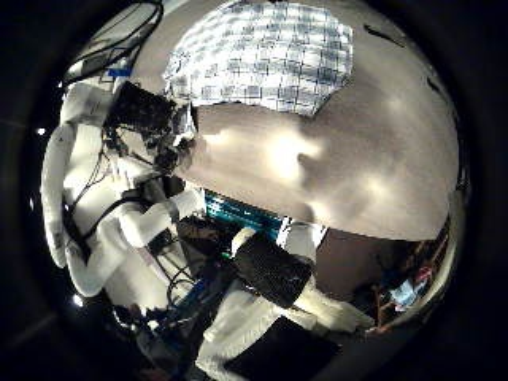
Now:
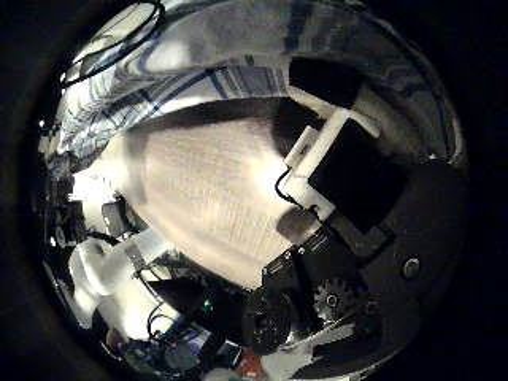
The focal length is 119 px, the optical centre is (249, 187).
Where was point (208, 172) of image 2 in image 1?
[243, 131]
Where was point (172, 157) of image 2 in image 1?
[219, 127]
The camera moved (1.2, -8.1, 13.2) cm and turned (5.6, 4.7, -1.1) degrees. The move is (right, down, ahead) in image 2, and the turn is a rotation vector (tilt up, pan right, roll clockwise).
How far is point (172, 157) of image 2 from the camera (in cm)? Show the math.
Match in image 1: (219, 127)
Lens distortion: too large to triangulate
Depth by eye ~ 14.2 cm
